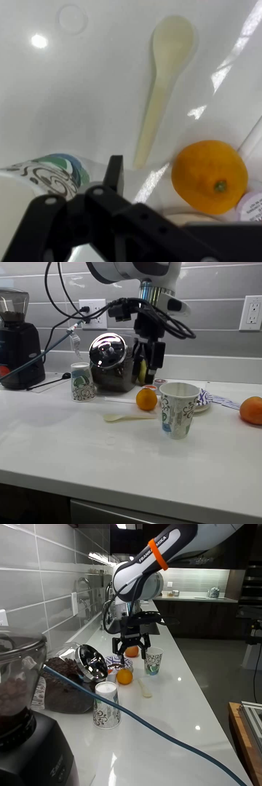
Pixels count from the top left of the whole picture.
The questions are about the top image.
the camera and the pale yellow spoon at (171, 47) less than 300 millimeters apart?
yes
What distance separates the pale yellow spoon at (171, 47) from pixel (36, 169)?
160 millimeters
Depth of pixel (177, 204) from the viewer?
273 millimeters
